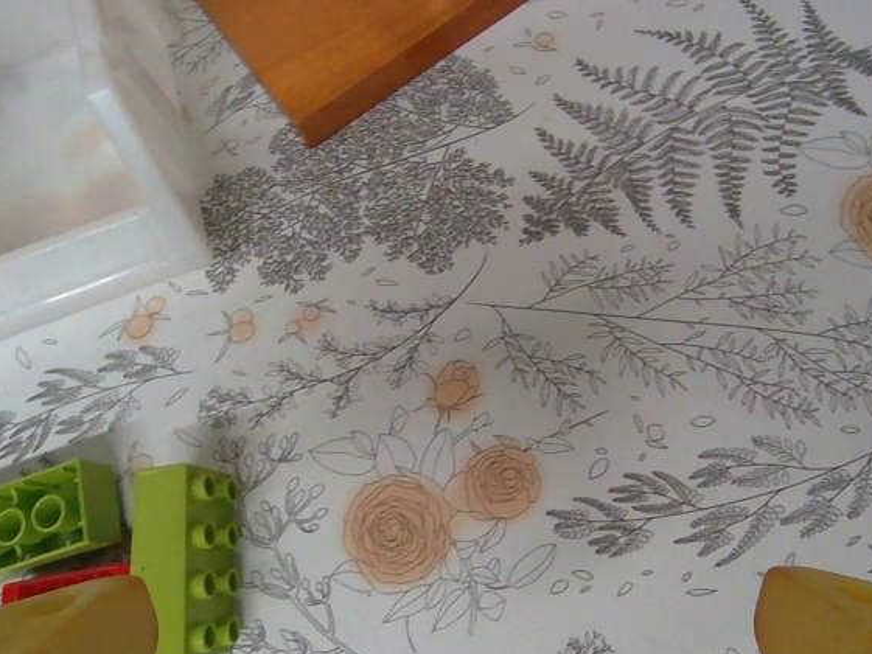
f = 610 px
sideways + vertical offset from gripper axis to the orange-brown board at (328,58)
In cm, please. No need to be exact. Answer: 5 centimetres to the left, then 8 centimetres up.
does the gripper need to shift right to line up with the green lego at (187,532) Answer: No.
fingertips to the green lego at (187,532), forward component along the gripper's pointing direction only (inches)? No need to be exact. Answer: About 3 inches.
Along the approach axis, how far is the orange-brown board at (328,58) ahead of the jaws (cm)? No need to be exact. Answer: About 22 centimetres.
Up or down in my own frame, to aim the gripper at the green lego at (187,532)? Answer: Down.
